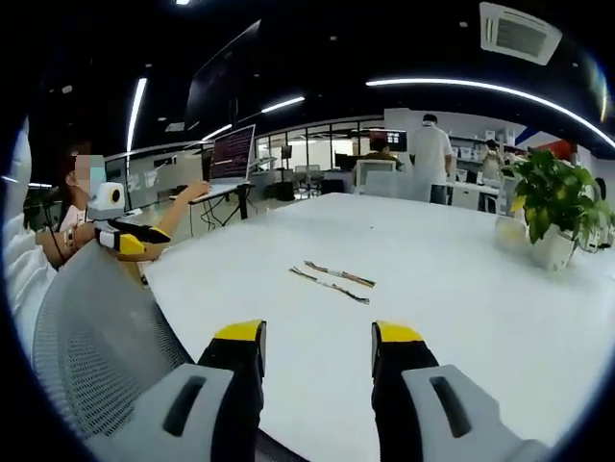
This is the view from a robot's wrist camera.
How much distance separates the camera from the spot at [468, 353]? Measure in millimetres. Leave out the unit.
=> 169
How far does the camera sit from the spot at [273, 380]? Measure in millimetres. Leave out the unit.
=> 178
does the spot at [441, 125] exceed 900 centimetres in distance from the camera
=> No.
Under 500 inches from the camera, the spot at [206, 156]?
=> Yes.
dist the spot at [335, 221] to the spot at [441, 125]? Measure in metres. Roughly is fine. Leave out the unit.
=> 5.61
